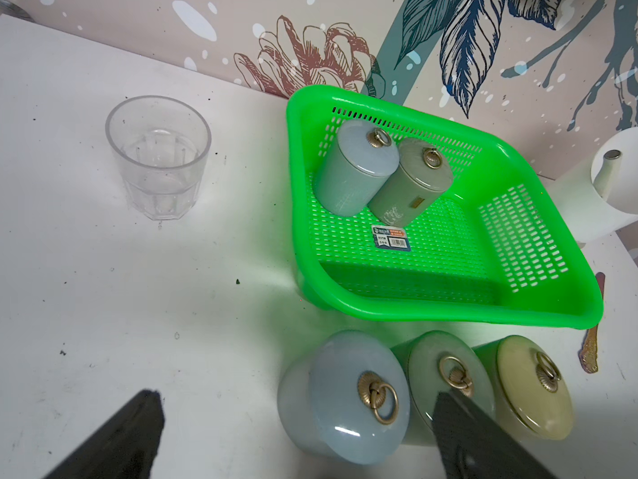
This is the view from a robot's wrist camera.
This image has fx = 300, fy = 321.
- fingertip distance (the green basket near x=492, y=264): 17.1in
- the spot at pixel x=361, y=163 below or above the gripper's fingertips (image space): above
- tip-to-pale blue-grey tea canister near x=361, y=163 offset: 2.5in to the right, 0.1in up and 9.9in forward
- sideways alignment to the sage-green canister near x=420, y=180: 5.3in to the right
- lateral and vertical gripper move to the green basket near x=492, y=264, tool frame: 10.8in to the right and 5.8in down
